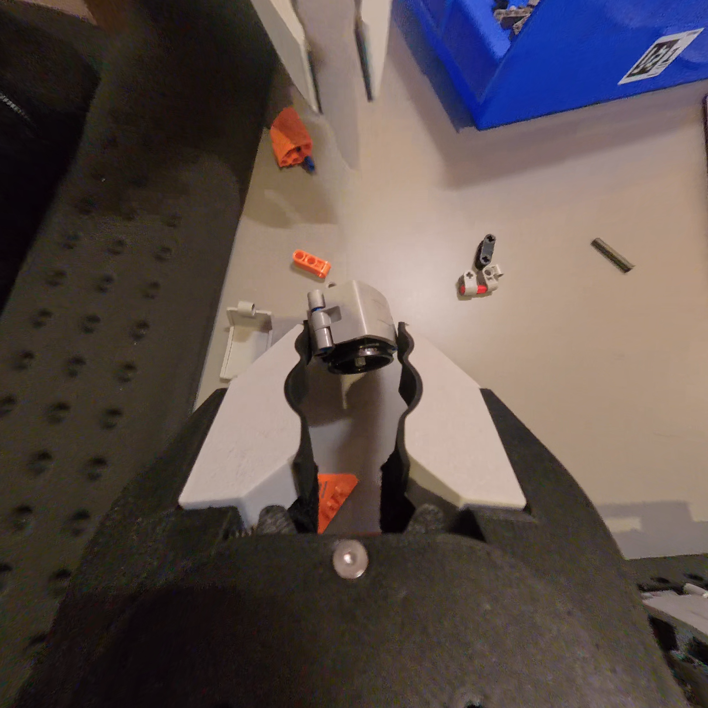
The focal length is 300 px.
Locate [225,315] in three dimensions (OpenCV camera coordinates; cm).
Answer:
(-7.6, -2.3, 17.6)

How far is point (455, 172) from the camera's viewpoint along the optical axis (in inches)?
8.53

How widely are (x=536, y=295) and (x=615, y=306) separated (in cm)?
5.5

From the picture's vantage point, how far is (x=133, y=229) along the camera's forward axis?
0.530 feet

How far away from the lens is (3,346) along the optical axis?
141 mm

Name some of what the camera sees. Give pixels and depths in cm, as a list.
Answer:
- tabletop [536, 383]: 18.2 cm
- grey-white block assembly [352, 325]: 11.5 cm

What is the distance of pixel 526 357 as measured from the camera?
18.5 cm

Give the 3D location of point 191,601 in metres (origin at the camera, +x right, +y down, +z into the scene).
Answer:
(-0.024, 0.037, 0.044)

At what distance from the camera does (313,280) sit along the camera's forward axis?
7.33 inches

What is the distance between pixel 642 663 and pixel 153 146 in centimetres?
26.6

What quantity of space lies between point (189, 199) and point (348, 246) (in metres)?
0.10

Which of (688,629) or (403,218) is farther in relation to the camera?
(403,218)

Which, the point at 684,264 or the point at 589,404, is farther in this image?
the point at 684,264

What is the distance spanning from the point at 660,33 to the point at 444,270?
20.9 centimetres

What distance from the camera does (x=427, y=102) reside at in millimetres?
231

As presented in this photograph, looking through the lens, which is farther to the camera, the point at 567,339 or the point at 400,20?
the point at 400,20

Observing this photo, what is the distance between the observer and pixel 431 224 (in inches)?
8.03

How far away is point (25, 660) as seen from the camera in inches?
4.46
